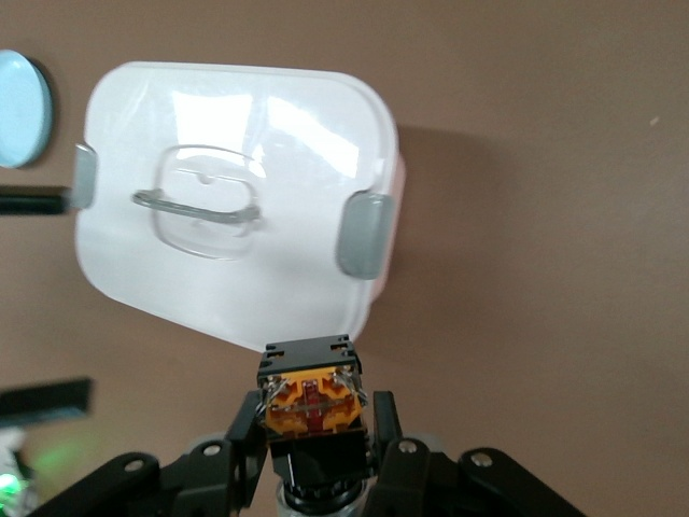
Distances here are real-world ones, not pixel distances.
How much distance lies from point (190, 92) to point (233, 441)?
13.27 inches

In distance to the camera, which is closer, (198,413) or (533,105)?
(533,105)

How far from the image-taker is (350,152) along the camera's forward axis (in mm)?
315

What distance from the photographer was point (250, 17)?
1.692ft

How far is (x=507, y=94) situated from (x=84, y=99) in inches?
24.18

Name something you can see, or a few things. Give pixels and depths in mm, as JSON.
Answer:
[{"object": "orange switch", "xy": [313, 402], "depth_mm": 133}]

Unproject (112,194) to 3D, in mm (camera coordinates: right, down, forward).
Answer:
(-234, -66, 412)

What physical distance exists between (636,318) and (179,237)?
0.431m

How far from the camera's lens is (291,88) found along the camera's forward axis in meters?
0.330

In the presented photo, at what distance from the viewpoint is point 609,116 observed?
381mm

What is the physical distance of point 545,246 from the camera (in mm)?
408

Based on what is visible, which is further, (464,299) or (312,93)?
(464,299)

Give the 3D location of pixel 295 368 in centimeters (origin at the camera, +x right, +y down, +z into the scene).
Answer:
(-1.7, 3.5, 13.4)

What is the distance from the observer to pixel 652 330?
1.242 ft

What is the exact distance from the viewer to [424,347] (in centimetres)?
46.0

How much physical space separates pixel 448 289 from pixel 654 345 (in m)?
0.192

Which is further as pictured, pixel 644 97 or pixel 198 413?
pixel 198 413

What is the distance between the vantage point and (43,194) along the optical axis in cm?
33.1
